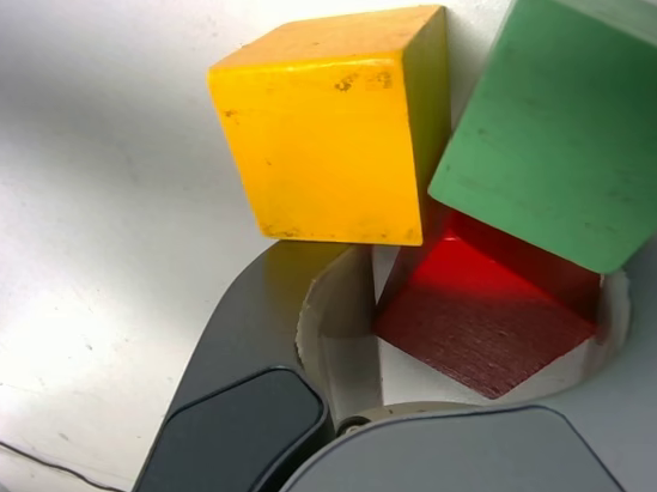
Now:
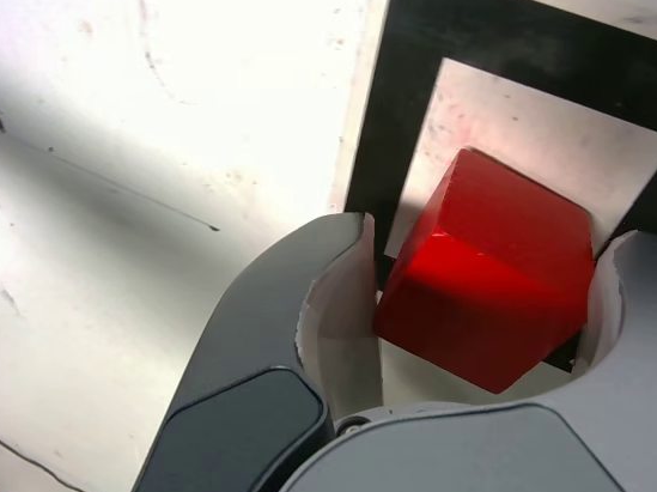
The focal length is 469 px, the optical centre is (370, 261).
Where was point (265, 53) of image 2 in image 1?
out of view
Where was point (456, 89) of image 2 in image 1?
out of view
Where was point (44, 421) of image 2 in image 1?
[22, 387]
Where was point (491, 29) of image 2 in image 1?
out of view
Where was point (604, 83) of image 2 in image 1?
out of view
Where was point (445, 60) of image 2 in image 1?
out of view
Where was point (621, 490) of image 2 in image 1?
on the gripper
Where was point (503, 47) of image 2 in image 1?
out of view
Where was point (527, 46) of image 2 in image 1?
out of view
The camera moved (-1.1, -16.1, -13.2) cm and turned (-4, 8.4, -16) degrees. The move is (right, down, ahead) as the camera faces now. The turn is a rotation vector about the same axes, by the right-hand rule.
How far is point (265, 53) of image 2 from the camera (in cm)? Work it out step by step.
Same point in image 1: out of view, so can't triangulate
Depth by eye ≈ 13.9 cm
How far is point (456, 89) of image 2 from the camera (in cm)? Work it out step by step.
Same point in image 1: out of view, so can't triangulate
Depth by eye ≈ 12.6 cm
